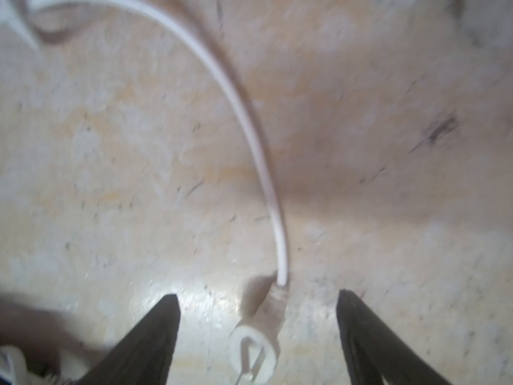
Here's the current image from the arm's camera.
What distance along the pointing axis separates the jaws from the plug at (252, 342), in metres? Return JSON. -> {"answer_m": 0.023}
